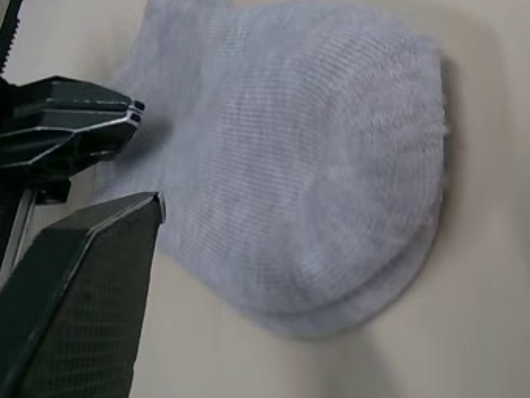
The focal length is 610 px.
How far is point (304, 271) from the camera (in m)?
0.14
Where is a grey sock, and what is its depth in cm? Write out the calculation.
Pixel: (287, 143)
Edge pixels: (249, 317), (298, 0)
Apparent size = √((298 − 249)² + (317 − 0)²) = 321 px
Actual size ≈ 8.6 cm
Depth = focal length × actual size / apparent size = 610 × 8.6 / 321 = 16.3 cm
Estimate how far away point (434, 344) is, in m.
0.11
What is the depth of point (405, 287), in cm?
12.2
